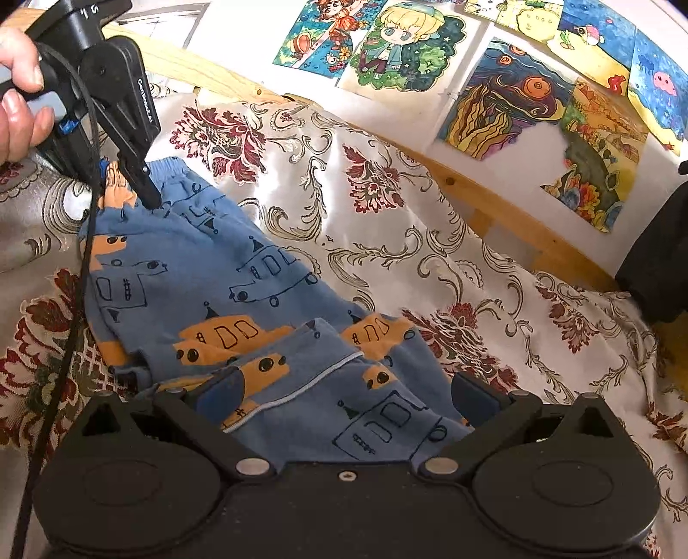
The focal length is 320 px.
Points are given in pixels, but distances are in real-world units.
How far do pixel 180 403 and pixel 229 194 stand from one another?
27.9cm

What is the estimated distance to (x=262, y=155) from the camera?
38.4 cm

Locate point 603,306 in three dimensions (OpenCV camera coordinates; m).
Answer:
(0.487, 0.019, 0.471)

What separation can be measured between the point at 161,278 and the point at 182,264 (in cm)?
2.4

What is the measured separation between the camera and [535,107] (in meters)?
0.612

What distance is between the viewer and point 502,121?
2.146 feet

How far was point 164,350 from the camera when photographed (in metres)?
0.142

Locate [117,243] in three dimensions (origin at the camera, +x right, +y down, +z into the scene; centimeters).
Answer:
(-15.7, -3.6, 17.5)

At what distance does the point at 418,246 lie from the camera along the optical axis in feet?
1.406

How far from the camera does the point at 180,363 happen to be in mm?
141

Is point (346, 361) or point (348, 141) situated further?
point (348, 141)

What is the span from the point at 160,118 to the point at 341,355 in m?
0.306

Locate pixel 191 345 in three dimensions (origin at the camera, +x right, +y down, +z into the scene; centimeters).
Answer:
(-8.3, 2.6, 15.4)

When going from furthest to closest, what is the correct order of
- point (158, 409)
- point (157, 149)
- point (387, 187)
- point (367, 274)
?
1. point (387, 187)
2. point (367, 274)
3. point (157, 149)
4. point (158, 409)

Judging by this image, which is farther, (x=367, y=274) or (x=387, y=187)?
(x=387, y=187)

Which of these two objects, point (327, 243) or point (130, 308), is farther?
point (327, 243)

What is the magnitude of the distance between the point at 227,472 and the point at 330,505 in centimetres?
2.2

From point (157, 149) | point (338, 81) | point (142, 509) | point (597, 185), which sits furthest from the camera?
point (338, 81)

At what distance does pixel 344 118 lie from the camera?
0.771 metres

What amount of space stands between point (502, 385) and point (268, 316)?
225 millimetres

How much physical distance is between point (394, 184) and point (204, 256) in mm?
418

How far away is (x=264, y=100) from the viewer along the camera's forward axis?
2.058 feet

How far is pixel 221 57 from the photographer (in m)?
0.825
